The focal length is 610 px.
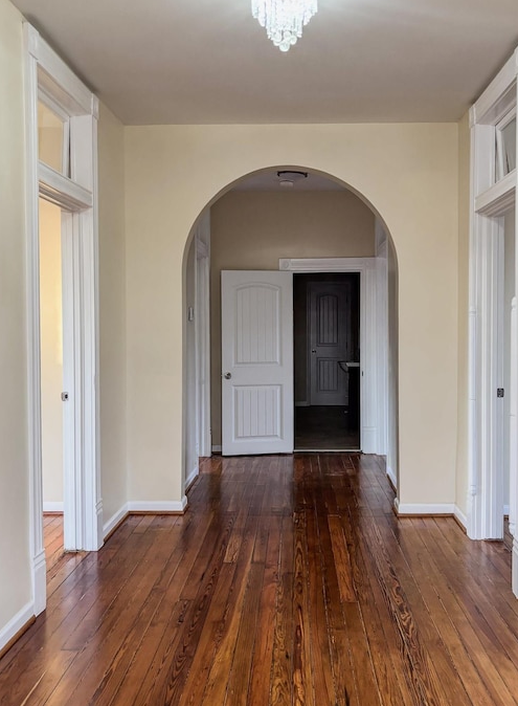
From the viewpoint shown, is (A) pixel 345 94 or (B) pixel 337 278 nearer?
(A) pixel 345 94

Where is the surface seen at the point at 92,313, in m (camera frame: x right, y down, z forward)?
(-1.03, -0.25, 3.82)

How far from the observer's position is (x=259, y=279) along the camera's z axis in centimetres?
646

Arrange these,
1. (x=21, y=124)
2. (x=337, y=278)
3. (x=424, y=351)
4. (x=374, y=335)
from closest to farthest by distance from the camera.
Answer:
(x=21, y=124) < (x=424, y=351) < (x=374, y=335) < (x=337, y=278)

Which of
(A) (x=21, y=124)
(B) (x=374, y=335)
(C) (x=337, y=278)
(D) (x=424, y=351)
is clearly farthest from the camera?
(C) (x=337, y=278)

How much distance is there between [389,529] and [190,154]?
3010 mm

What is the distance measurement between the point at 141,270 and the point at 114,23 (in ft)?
6.27

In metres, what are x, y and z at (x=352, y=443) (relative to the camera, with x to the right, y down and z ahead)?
(1.12, 1.08, 7.24)

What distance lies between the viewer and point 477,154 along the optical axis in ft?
12.5

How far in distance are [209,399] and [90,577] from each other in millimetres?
3188

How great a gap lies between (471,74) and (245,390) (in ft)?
12.8

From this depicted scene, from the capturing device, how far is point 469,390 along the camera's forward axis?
4123 mm

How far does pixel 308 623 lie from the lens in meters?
2.84

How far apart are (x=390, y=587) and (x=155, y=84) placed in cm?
316

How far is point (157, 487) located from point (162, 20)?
3.13 meters

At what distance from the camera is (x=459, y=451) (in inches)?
170

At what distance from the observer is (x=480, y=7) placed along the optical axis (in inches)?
105

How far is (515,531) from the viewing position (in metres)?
3.15

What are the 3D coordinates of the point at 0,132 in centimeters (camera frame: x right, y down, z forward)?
(-110, -94, 260)

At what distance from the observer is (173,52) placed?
10.4 feet

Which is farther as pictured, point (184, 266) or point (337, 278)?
point (337, 278)

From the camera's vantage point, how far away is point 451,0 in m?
2.61
